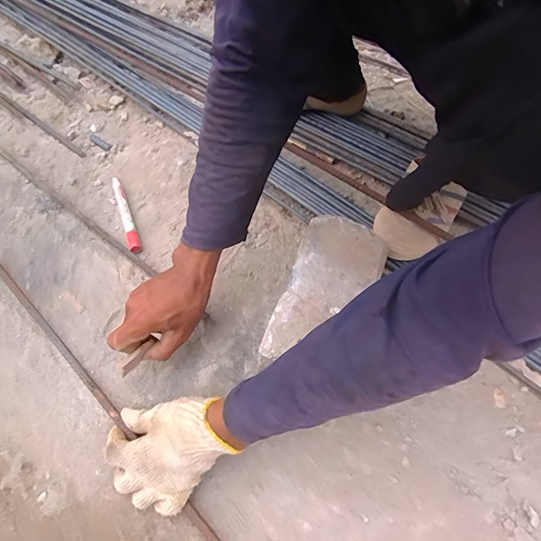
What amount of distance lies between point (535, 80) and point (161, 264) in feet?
1.543

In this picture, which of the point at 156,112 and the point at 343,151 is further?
the point at 156,112

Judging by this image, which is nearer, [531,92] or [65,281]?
[531,92]

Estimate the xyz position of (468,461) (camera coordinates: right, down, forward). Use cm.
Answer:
(22.4, 21.6, 42.7)

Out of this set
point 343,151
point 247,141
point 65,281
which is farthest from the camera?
point 343,151

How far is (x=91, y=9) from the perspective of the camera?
0.844 metres

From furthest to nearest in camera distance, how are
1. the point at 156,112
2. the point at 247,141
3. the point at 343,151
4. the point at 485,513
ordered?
1. the point at 156,112
2. the point at 343,151
3. the point at 485,513
4. the point at 247,141

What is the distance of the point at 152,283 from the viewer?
40.7cm

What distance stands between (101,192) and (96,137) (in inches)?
5.75

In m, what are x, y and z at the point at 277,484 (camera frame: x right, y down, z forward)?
(0.008, 0.240, 0.416)

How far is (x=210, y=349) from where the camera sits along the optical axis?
1.584ft

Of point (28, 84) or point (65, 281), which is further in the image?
point (28, 84)

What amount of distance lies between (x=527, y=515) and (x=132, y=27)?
1.075 metres

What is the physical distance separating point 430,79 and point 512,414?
0.396m

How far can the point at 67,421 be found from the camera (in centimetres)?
43.5

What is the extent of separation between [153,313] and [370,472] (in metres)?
0.298

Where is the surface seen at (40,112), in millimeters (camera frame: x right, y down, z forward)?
(-454, -312, 707)

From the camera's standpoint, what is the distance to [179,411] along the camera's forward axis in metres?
0.377

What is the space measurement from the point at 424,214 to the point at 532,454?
32.6cm

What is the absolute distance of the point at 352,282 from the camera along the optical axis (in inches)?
17.25

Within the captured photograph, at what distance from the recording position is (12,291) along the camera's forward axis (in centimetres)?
48.9

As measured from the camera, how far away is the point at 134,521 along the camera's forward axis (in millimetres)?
400

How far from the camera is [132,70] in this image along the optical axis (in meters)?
0.777
